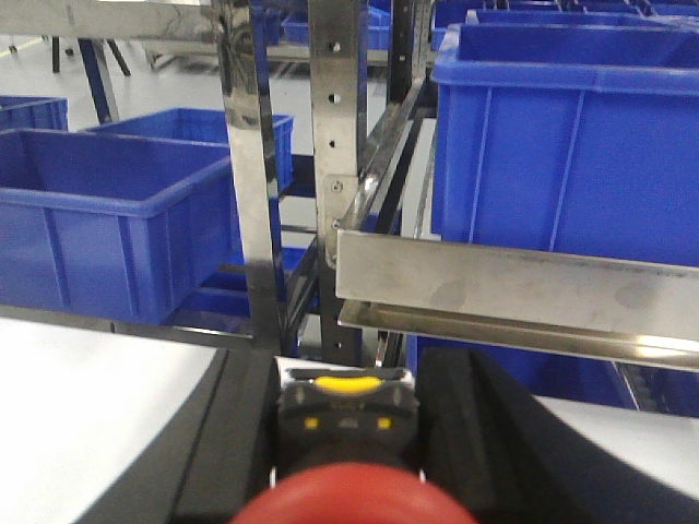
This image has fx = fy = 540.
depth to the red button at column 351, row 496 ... 71mm
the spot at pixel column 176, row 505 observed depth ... 71mm
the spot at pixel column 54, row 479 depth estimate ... 472mm
